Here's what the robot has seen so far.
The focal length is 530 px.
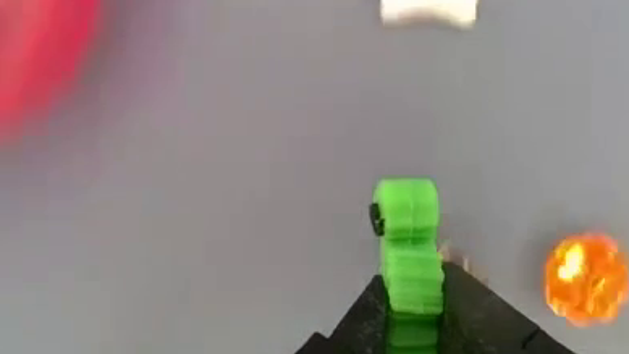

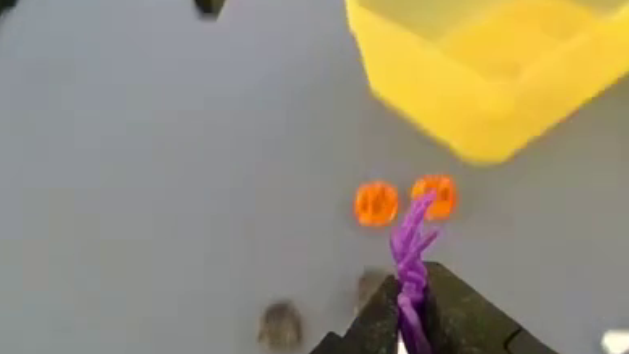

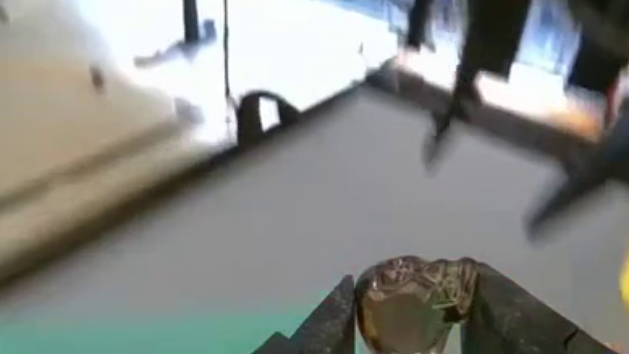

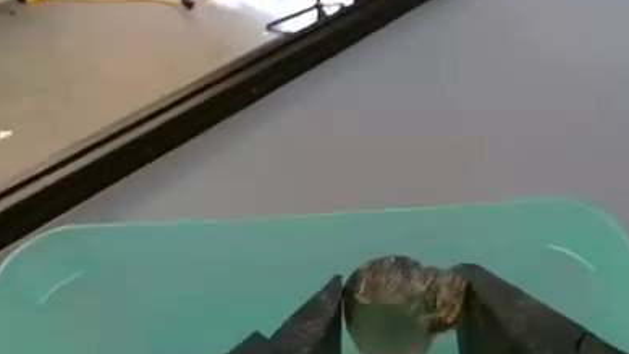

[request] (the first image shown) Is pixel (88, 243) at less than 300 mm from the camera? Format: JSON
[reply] {"estimate": true}
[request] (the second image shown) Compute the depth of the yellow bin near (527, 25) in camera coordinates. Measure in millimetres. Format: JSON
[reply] {"estimate_mm": 365}
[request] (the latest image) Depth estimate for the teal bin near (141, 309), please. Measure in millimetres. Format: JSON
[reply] {"estimate_mm": 189}
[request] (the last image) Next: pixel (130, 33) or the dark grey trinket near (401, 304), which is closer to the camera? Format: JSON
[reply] {"estimate": "dark grey trinket near (401, 304)"}
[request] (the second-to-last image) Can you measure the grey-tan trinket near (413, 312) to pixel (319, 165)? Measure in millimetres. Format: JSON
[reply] {"estimate_mm": 430}
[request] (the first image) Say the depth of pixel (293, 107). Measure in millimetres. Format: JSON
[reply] {"estimate_mm": 144}
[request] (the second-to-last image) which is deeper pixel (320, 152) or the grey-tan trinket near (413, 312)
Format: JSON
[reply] {"estimate": "pixel (320, 152)"}
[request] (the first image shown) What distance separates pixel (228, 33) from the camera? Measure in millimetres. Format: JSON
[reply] {"estimate_mm": 142}
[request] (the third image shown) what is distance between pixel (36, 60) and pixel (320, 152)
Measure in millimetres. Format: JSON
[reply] {"estimate_mm": 2591}
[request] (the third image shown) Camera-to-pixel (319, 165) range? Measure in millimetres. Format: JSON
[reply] {"estimate_mm": 523}
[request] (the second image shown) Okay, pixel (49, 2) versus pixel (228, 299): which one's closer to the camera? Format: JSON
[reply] {"estimate": "pixel (228, 299)"}
